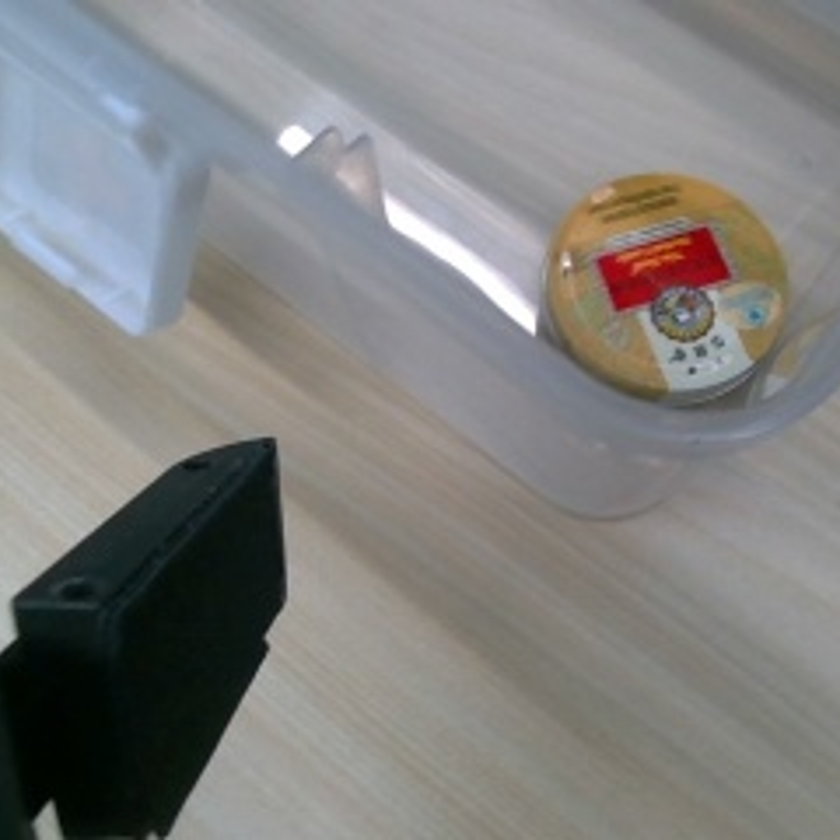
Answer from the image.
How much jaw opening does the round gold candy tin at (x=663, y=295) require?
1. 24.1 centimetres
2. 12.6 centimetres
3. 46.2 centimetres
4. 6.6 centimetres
4.
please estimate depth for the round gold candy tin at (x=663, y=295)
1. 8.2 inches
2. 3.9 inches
1.
